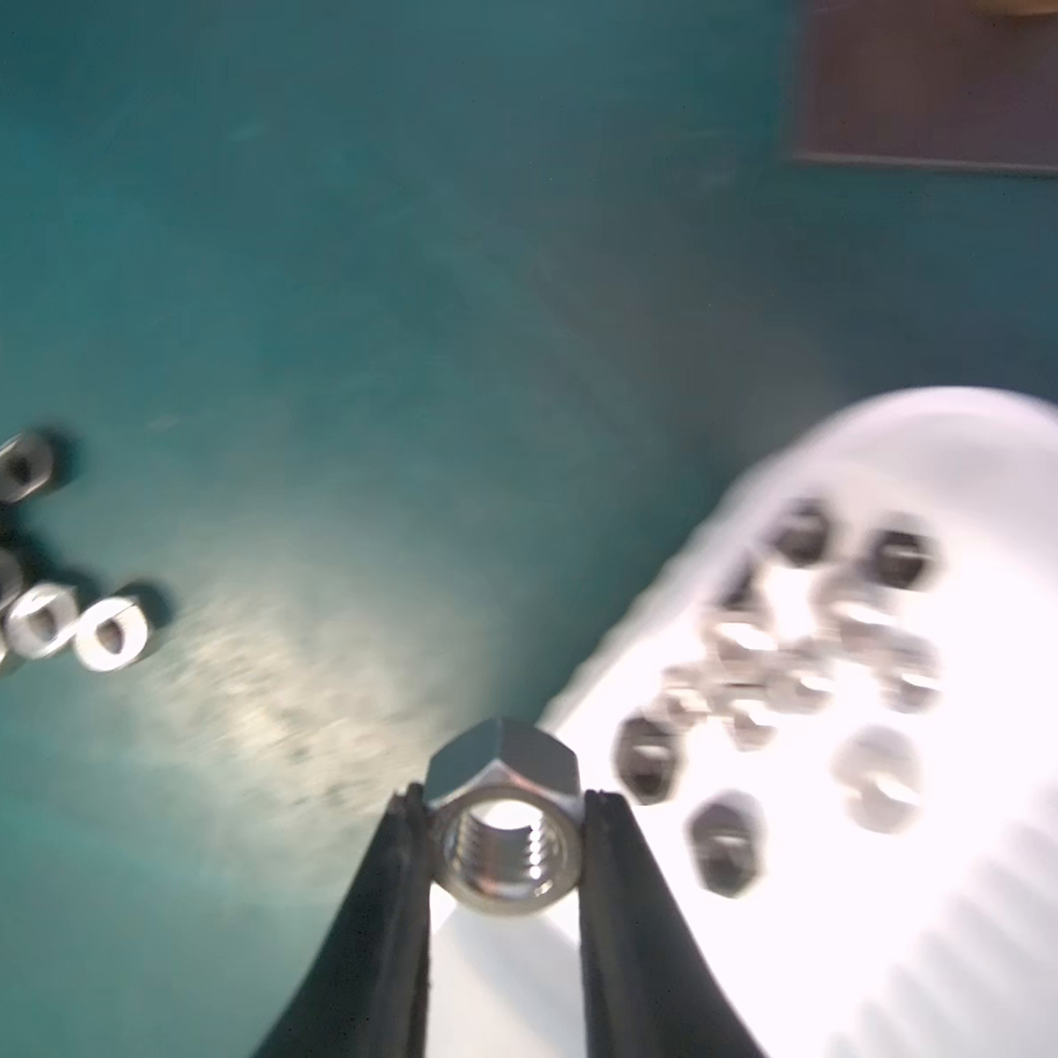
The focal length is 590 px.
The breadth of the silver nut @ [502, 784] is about 2.2 cm.
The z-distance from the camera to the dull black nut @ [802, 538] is 20.5 cm.
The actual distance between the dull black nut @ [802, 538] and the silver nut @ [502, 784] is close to 16.5 cm.
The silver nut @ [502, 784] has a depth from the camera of 8.3 cm.
